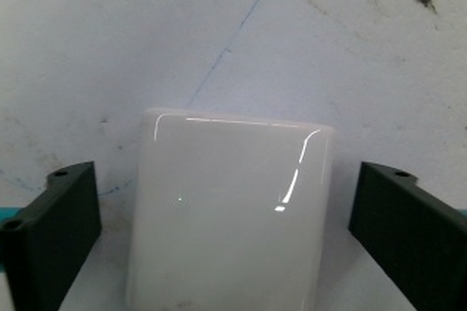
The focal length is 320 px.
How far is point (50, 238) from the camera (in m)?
0.07
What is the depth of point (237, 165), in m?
0.07
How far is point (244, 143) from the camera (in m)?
0.07
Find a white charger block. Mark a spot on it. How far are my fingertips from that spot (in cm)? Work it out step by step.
Where the fingertips would meet: at (224, 196), depth: about 11.4 cm
White charger block: at (234, 170), depth: about 7.5 cm
Ahead = object depth - fingertip depth = 7.5 - 11.4 = -3.9 cm
Right of the fingertips: about -0.1 cm
Down from the fingertips: about -0.9 cm
Distance = sqrt(ahead^2 + right^2 + down^2) = sqrt((-3.9)^2 + (-0.1)^2 + (-0.9)^2) = 4.0 cm
